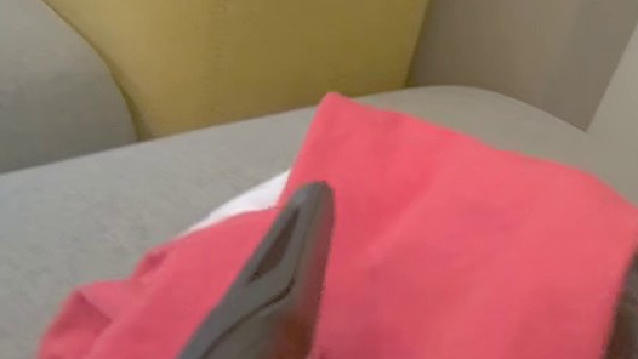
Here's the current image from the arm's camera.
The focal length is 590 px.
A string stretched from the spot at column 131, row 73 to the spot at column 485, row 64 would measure 0.372 m.
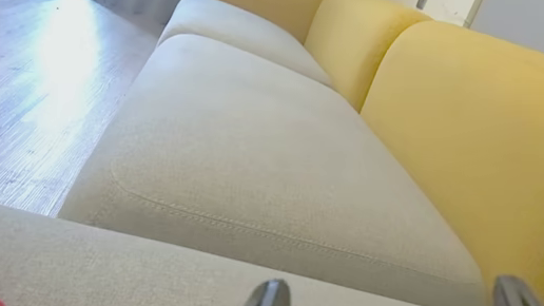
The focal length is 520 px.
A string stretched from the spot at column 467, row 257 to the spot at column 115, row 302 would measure 0.578 m.
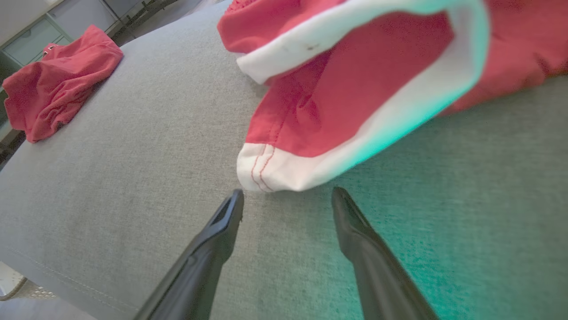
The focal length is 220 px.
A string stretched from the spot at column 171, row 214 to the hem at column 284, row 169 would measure 0.095 m.
